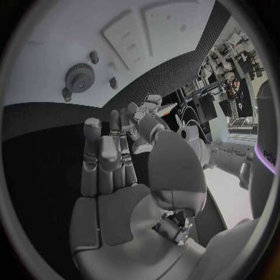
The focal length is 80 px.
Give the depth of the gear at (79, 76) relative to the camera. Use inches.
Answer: 4.0 in.
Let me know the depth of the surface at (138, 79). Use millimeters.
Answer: 240 mm.
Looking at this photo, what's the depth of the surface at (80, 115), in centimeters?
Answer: 25.0 cm.
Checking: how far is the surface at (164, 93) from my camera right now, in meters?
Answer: 0.501 m.
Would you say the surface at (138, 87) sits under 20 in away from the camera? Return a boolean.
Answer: True
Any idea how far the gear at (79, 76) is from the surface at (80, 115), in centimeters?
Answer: 18.9 cm.
